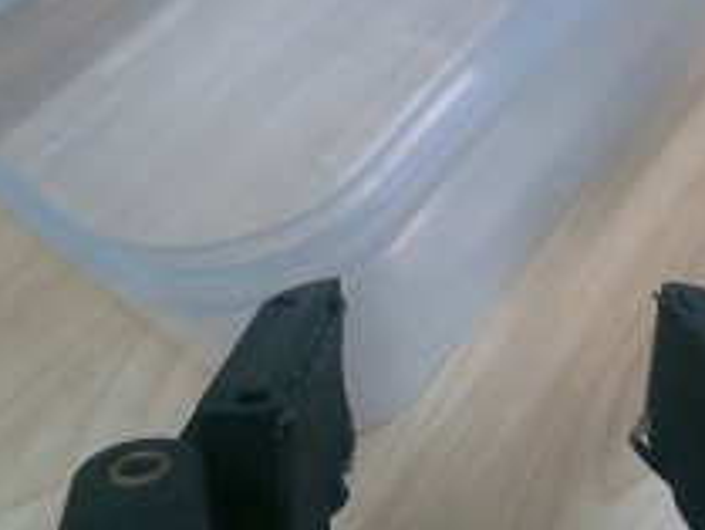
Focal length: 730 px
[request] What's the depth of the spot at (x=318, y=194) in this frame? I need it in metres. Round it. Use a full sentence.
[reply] In this image, the depth of the spot at (x=318, y=194) is roughly 0.23 metres.
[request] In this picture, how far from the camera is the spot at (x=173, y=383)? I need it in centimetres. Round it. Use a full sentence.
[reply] The estimated depth of the spot at (x=173, y=383) from the camera is 21 centimetres.
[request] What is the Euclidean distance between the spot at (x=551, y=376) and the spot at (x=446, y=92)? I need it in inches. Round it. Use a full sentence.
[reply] Taking depth into account, the spot at (x=551, y=376) and the spot at (x=446, y=92) are 4 inches apart.
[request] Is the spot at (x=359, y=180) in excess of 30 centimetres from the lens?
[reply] no
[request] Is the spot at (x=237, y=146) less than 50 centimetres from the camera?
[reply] yes
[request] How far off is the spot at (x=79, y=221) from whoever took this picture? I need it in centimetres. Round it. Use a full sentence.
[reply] Along the camera's viewing axis, the spot at (x=79, y=221) is 24 centimetres out.
